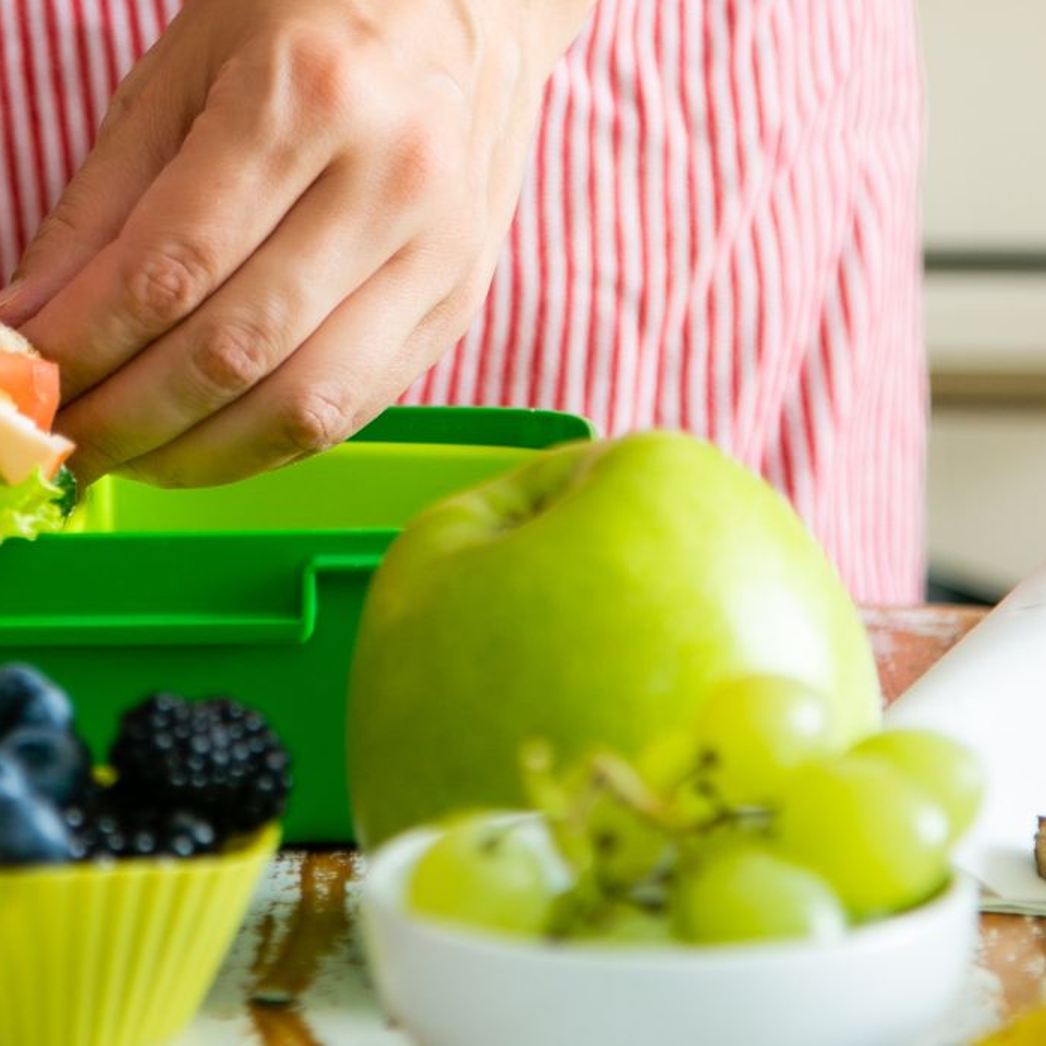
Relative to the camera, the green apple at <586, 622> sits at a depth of 20.5 inches.
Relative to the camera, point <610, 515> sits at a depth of 20.8 inches.
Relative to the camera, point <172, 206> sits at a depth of 24.0 inches.
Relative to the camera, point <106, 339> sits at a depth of 24.1 inches.
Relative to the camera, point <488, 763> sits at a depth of 20.5 inches.
